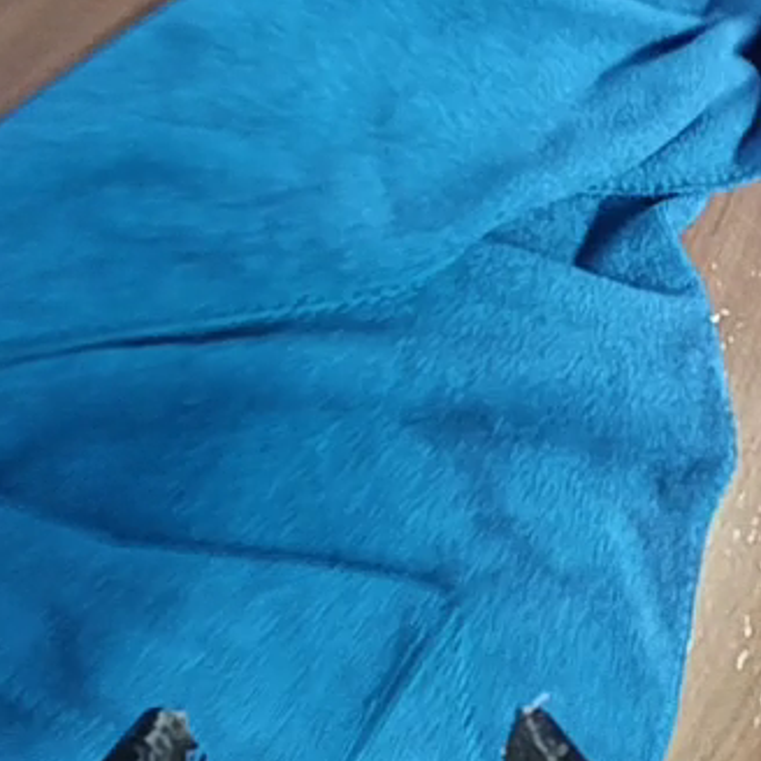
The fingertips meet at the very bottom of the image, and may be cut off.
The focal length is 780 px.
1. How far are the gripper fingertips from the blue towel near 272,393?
9.7 cm
